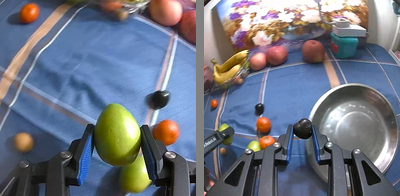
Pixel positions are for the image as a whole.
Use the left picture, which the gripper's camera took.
2 cm wide hole, the small black fruit located at (158, 98) pass or not
Answer: Nope.
Given the brown fruit located at (23, 142) and the green fruit located at (117, 137), return the one closer to the camera.
Answer: The green fruit.
I want to know how far the small black fruit located at (158, 98) is from the camera. (Unit: centimeters)
Answer: Roughly 19.7 cm.
